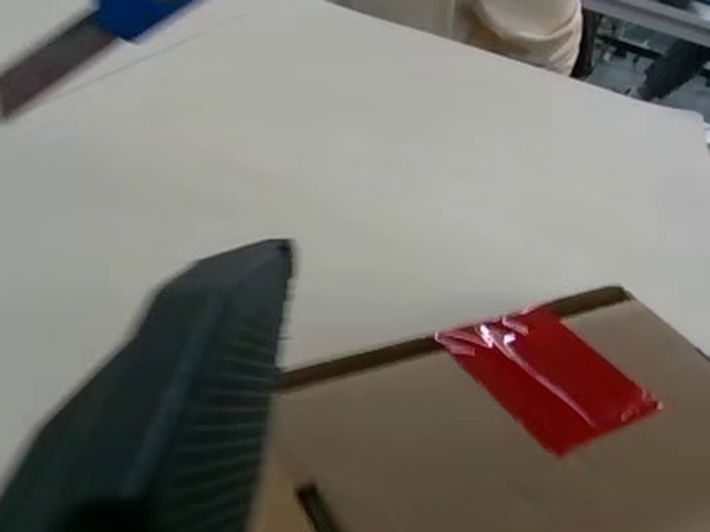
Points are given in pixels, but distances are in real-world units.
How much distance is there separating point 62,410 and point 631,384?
0.651 ft

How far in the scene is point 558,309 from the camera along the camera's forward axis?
0.854ft

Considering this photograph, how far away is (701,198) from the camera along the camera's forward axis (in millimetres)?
550

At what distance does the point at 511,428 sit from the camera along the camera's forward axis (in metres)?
0.209

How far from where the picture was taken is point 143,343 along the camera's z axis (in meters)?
0.073

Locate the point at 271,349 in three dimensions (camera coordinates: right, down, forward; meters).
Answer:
(-0.009, 0.010, 0.093)

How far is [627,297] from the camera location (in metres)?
0.277

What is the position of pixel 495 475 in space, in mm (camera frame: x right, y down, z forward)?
(35, 52, 195)

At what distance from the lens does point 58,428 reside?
68 millimetres

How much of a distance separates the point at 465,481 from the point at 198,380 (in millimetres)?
136

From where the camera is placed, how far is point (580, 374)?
0.761 ft

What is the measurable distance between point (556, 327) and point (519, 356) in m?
0.024

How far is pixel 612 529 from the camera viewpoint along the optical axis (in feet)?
0.612

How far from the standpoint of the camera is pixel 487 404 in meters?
0.215

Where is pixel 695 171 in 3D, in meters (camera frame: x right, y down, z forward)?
(0.273, -0.076, 0.596)
